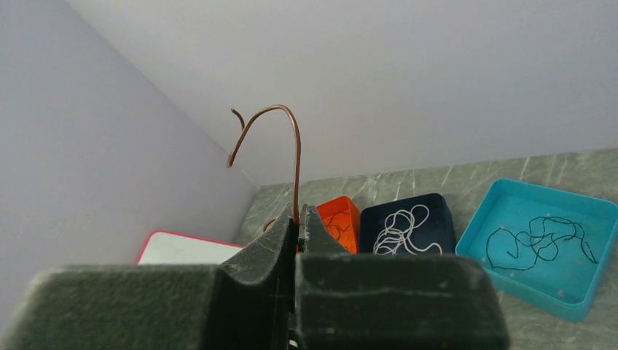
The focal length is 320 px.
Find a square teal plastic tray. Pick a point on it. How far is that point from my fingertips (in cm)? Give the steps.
Where the fingertips would meet: at (302, 213), depth ≈ 14.9 cm
Square teal plastic tray: at (539, 235), depth ≈ 54.4 cm
Ahead = object depth - fingertip depth = 54.4 - 14.9 = 39.5 cm
Right of the fingertips ≈ 39.7 cm
Down from the fingertips ≈ 8.8 cm
Straight-line distance = √(ahead² + right² + down²) = √(39.5² + 39.7² + 8.8²) = 56.7 cm
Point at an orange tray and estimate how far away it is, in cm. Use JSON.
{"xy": [339, 214], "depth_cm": 81.3}
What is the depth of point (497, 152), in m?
0.671
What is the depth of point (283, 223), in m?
0.118
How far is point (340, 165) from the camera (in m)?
0.876
